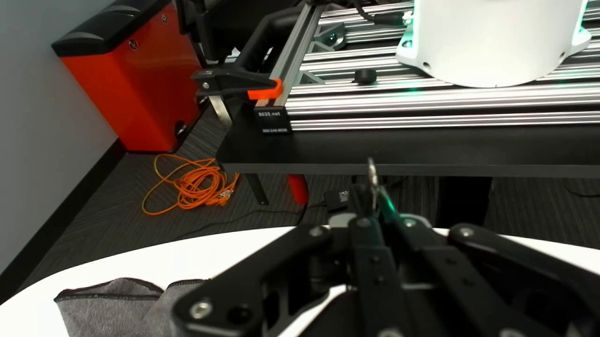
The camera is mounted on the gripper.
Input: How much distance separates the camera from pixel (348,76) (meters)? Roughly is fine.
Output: approximately 0.43 meters
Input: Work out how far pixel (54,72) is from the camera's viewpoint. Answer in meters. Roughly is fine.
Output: approximately 1.51 meters
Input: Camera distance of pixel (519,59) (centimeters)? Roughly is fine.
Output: approximately 32 centimeters
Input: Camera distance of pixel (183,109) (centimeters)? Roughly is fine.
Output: approximately 192 centimeters
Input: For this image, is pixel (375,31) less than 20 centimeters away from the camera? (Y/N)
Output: N
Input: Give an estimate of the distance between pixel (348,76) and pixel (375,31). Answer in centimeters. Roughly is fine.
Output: approximately 13 centimeters
